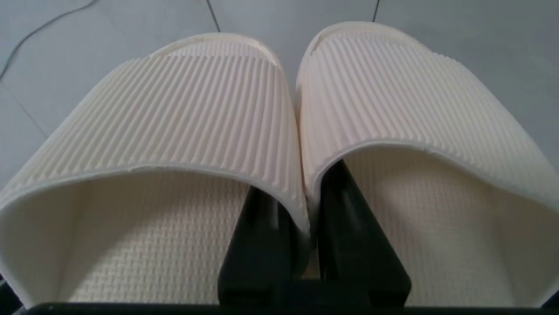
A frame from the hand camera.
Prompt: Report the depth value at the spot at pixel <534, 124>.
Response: The camera is 301 mm from the spot at pixel <534, 124>.

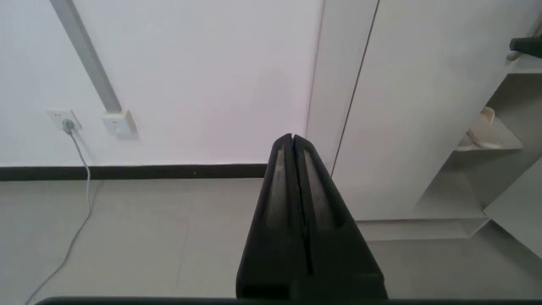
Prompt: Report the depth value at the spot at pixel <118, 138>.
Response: The camera is 909 mm from the spot at pixel <118, 138>.

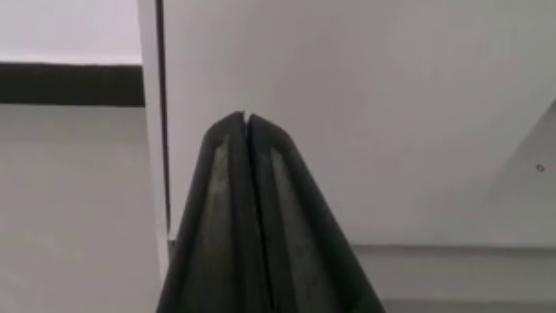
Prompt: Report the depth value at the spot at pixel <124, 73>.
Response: The camera is 737 mm from the spot at pixel <124, 73>.

